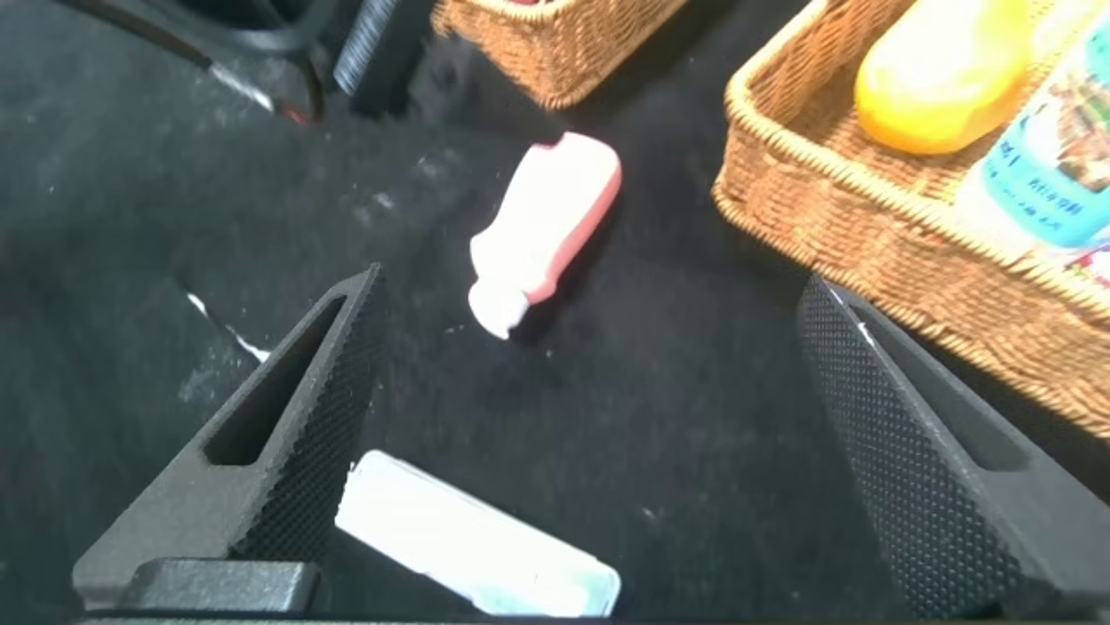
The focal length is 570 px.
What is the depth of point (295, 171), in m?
0.369
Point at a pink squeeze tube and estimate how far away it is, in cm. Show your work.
Position in the image: (564, 184)
Edges: (479, 321), (594, 139)
Span in pixels = sqrt((594 - 479)^2 + (321 - 139)^2) = 215 px
True span ≈ 11.5 cm
Depth = focal length * true span / span in pixels = 570 * 11.5 / 215 = 30.5 cm
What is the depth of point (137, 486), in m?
0.281
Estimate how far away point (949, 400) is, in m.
0.090
